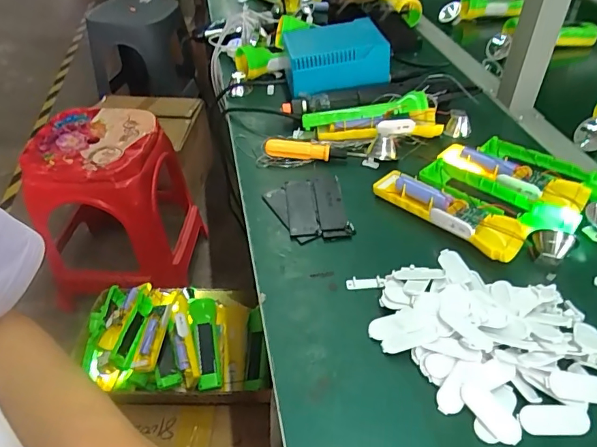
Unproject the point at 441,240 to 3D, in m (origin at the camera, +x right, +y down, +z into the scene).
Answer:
(0.147, 0.018, 0.469)

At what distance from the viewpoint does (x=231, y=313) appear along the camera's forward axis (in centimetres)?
92.5

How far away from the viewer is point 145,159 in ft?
3.85

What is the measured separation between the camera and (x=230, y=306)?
36.56 inches

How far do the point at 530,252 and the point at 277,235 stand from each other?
0.26 metres

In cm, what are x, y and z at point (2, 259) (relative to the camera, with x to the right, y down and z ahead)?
(-19.9, 2.4, 30.7)

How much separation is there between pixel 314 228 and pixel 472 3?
0.79m

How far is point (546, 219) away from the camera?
472mm

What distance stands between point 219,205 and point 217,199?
0.070 feet

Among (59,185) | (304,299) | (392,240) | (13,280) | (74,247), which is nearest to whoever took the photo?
(13,280)

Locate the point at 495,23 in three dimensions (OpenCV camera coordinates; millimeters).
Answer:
(438, -446, 1017)

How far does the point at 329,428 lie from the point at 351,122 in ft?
1.28

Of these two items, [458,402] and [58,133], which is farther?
[58,133]

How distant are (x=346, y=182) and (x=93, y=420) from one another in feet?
1.27

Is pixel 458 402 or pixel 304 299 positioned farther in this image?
pixel 304 299

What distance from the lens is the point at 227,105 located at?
724mm

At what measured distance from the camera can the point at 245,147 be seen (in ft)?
2.02

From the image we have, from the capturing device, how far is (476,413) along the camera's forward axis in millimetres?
338

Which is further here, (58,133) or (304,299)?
(58,133)

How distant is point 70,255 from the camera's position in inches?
66.32

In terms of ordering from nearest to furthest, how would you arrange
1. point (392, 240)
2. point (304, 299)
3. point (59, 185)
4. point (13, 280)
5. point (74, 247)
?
point (13, 280), point (304, 299), point (392, 240), point (59, 185), point (74, 247)

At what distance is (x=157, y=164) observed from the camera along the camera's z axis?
1261mm

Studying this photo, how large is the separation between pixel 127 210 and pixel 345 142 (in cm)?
71.5
